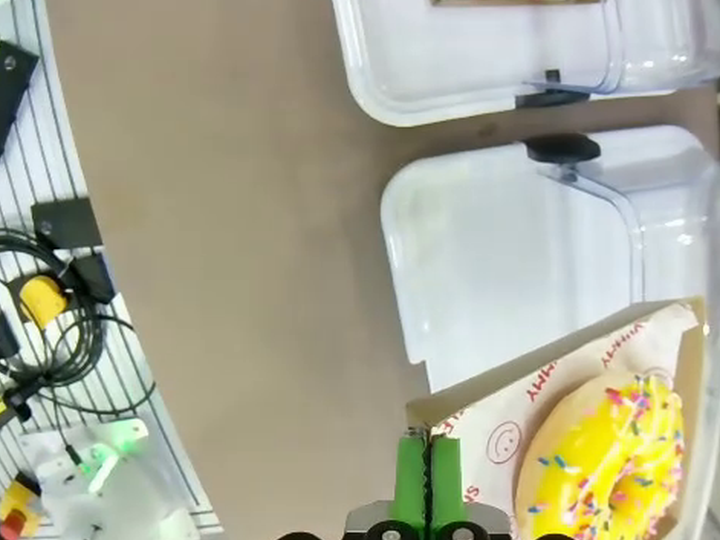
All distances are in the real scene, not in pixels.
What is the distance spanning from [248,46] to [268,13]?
32 millimetres

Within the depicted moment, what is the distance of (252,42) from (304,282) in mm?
215

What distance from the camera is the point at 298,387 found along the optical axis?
1.755 ft

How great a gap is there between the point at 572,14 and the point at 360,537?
0.442 m

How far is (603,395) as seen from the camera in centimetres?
17.7

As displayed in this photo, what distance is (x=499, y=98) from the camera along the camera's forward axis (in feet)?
1.378

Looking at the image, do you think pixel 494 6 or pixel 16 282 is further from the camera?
pixel 16 282

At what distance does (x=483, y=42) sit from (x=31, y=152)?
0.529 metres

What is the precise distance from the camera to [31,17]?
0.529 meters

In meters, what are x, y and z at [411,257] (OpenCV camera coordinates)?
(0.045, -0.011, 0.476)

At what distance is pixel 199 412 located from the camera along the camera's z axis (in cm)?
54.2

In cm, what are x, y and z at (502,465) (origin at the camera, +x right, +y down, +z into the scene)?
(4.5, 6.3, 16.6)

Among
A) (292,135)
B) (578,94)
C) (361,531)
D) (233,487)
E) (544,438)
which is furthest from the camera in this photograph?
(233,487)

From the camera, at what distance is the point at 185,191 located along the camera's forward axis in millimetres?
466

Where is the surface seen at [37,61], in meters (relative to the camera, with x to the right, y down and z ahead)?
(-0.385, -0.253, 0.550)

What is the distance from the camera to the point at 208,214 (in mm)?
474

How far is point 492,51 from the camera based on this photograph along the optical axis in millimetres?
419

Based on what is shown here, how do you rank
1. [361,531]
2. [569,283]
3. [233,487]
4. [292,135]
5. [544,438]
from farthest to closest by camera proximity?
[233,487] → [569,283] → [292,135] → [544,438] → [361,531]

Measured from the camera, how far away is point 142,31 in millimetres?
418

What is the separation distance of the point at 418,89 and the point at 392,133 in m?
0.045

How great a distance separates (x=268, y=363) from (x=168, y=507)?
15.73 inches

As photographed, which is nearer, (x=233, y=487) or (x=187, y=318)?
(x=187, y=318)

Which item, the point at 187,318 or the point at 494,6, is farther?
the point at 187,318
